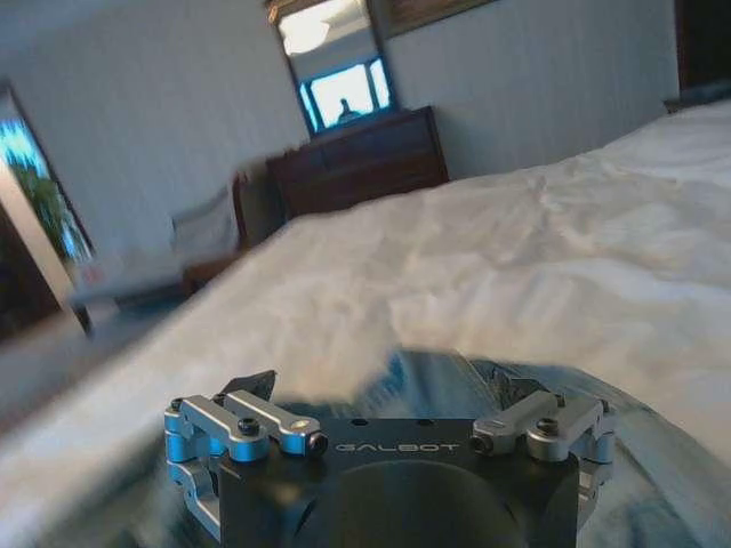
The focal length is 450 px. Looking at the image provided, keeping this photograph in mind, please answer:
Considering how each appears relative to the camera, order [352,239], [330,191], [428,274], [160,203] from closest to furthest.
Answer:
[428,274] < [352,239] < [330,191] < [160,203]

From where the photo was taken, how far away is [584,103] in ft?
9.856

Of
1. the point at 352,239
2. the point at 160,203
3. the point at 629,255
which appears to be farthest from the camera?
the point at 160,203

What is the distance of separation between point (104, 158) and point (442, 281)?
395.8 centimetres

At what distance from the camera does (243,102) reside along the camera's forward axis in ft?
11.113

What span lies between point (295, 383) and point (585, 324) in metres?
0.342

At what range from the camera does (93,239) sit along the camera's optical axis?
4041 millimetres

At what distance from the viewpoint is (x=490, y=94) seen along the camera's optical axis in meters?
3.085

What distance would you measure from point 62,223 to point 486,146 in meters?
4.336

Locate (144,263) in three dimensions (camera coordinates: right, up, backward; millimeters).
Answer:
(-1701, 109, -3511)

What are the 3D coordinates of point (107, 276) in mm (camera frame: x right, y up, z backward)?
(-1943, 0, -3422)

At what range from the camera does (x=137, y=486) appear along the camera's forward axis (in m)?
0.354

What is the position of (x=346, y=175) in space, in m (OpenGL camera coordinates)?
(-0.090, 0.678, -2.981)

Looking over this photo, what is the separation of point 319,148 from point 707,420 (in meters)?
2.851

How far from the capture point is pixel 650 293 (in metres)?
0.474

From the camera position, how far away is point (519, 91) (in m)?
3.050

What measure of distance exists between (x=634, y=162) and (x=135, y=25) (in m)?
3.637

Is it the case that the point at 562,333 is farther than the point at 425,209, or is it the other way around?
the point at 425,209

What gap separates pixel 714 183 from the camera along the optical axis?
2.303 feet

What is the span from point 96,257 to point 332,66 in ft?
7.723

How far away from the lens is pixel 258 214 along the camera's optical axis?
3.112 m

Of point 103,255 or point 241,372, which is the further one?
point 103,255
